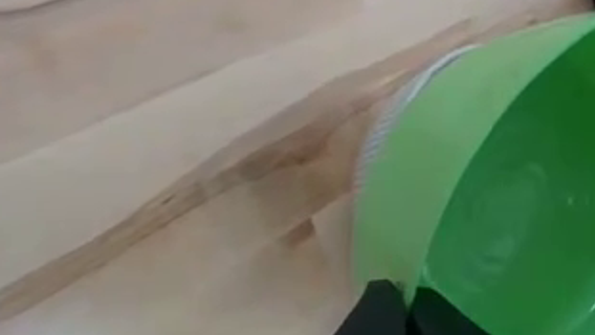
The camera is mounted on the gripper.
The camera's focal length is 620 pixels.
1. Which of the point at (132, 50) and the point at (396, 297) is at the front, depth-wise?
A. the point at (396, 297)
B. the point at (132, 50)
A
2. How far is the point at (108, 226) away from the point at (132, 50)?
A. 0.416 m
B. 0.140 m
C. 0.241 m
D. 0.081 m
D
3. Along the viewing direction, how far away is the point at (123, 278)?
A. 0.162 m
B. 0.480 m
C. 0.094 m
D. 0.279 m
D
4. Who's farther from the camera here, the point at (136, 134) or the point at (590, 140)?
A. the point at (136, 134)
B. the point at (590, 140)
A
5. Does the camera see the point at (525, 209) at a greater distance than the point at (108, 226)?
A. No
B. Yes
A
